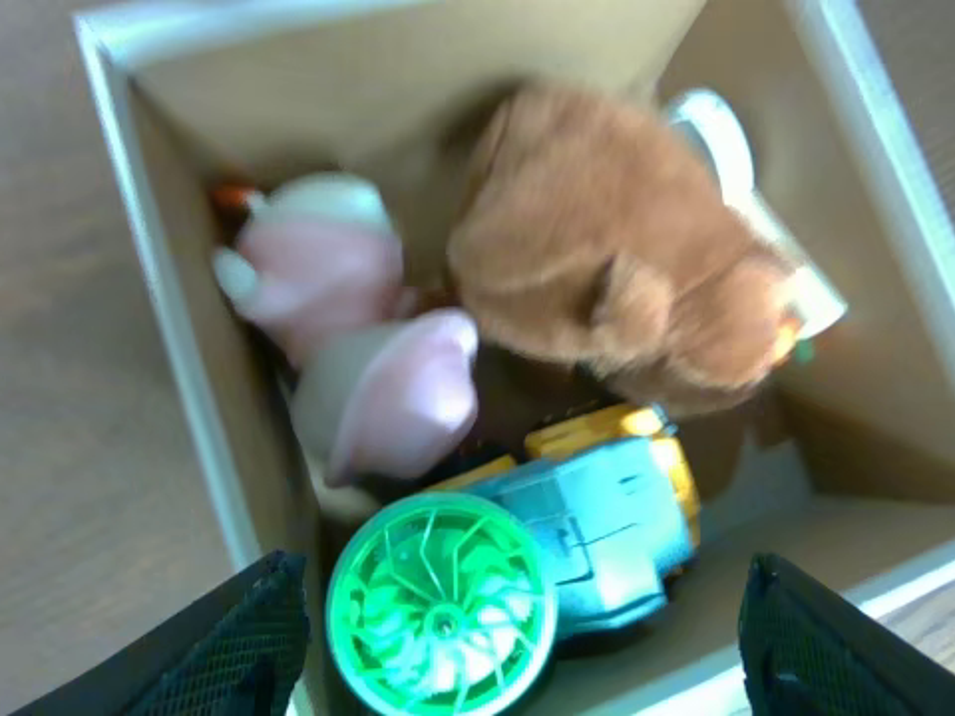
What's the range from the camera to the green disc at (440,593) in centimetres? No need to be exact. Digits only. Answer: 14
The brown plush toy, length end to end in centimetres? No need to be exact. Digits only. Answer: 10
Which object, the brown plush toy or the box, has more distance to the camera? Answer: box
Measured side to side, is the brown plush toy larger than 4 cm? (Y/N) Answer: Y
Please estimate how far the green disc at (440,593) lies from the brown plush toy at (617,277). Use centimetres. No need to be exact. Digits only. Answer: 9
